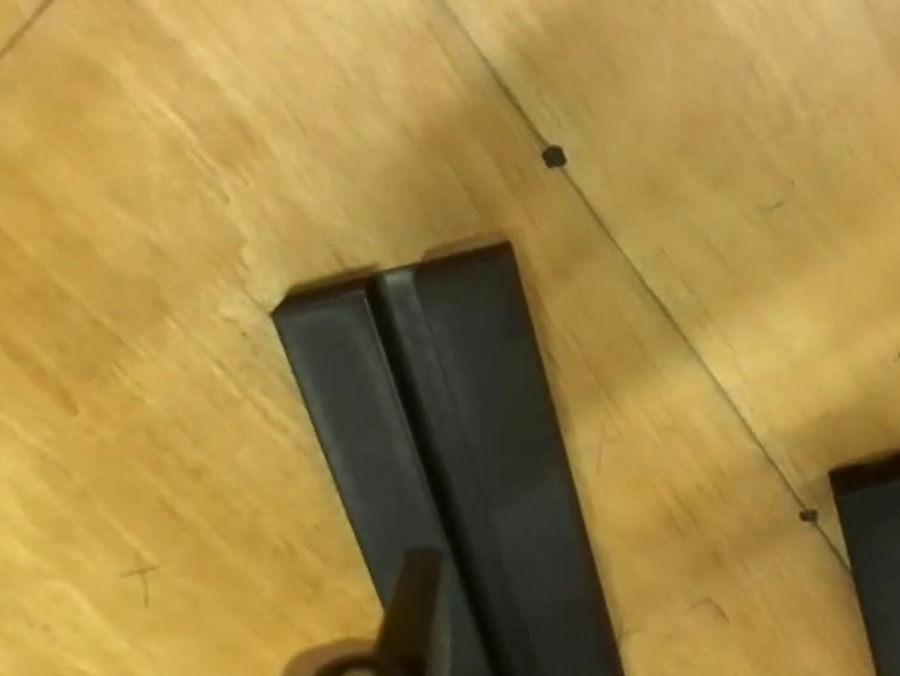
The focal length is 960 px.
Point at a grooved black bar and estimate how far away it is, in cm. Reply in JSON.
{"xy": [328, 325], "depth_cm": 24.1}
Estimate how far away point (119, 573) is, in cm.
29.5
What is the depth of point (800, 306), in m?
0.254
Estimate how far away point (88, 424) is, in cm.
27.3
